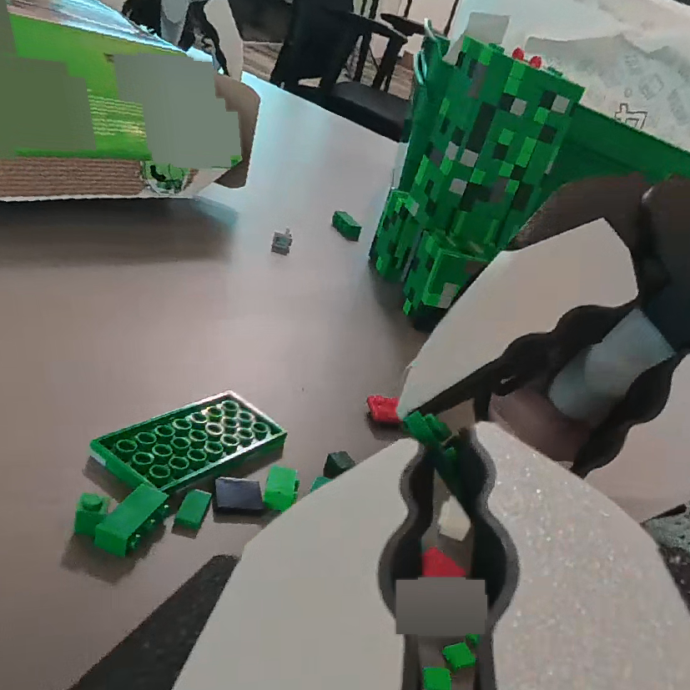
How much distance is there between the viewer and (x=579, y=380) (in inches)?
8.66

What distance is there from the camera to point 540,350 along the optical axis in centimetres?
16.9

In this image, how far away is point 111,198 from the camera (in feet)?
1.447

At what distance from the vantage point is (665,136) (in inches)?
24.14
